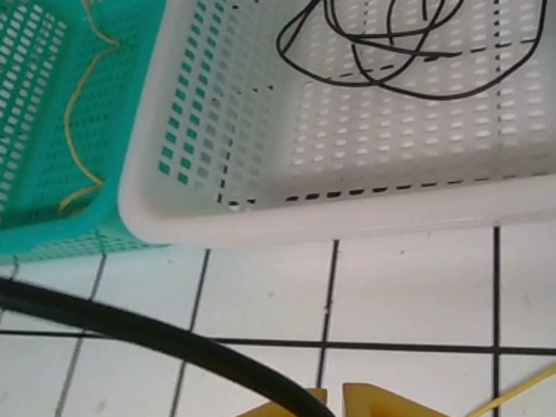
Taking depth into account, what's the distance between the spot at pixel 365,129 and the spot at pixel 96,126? 267mm
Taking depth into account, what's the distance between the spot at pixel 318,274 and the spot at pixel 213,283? 79mm
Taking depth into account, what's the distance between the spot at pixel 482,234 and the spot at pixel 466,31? 148mm
